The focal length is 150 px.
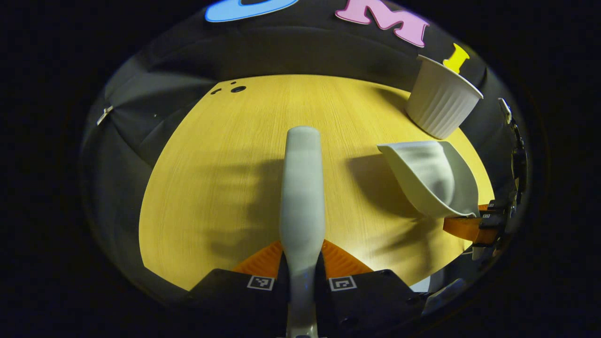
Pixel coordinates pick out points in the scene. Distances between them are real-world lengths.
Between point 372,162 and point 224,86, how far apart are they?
596 millimetres

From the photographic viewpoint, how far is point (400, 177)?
184 millimetres

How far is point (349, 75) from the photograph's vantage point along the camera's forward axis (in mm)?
458

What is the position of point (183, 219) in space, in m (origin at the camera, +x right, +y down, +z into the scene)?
(-0.201, 0.094, 0.190)

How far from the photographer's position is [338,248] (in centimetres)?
11.5

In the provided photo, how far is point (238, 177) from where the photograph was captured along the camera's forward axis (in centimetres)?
23.6

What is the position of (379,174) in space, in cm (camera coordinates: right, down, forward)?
(14.1, 0.6, 24.0)

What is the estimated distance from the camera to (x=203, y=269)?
0.486 feet

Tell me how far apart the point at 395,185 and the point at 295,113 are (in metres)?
0.27

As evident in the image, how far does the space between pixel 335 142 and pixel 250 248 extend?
250mm

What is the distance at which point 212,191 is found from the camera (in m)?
0.22

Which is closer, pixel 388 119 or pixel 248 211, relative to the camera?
pixel 248 211

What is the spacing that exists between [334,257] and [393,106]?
0.50 metres

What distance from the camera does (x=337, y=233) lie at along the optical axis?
0.19 m

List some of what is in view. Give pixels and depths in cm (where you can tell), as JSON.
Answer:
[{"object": "yellow wooden desktop", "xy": [225, 178], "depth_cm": 23.5}, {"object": "small grey broom", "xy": [302, 188], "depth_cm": 12.0}, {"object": "bin", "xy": [441, 101]}, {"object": "grey dustpan", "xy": [434, 180]}]

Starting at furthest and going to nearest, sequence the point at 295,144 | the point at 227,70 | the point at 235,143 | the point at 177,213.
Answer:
1. the point at 227,70
2. the point at 235,143
3. the point at 177,213
4. the point at 295,144

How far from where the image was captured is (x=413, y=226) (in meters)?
0.18

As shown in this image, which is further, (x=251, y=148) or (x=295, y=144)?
(x=251, y=148)
